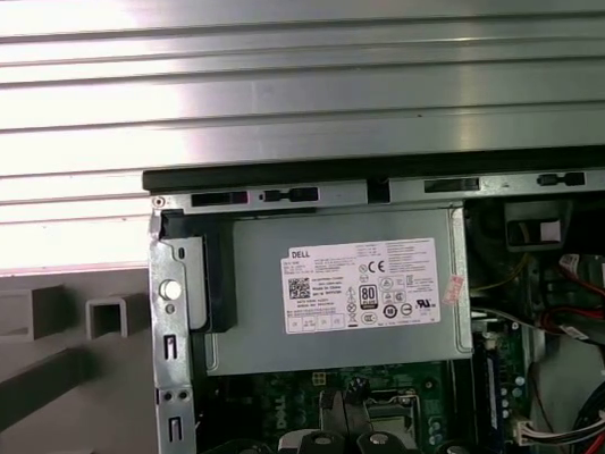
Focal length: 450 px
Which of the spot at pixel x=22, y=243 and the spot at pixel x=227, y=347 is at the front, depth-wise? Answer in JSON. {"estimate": "spot at pixel x=227, y=347"}
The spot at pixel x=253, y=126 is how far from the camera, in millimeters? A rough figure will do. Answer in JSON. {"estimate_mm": 386}
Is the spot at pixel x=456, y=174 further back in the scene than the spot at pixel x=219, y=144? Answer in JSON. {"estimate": false}
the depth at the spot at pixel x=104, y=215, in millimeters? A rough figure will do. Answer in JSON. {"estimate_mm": 384}
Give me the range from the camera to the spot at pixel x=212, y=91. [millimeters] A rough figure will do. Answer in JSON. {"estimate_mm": 387}
